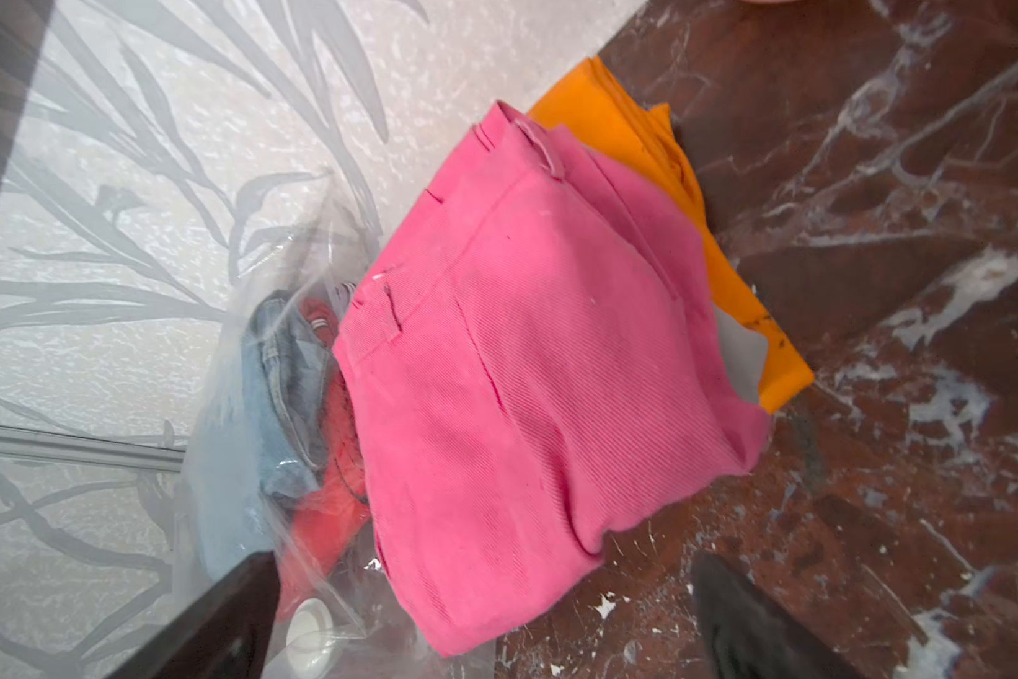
need width of the pink cloth at <548, 406>
Answer in centimeters. -> 23.6
Estimate depth: the pink cloth at <548, 406>. Answer in centimeters. -> 17.8
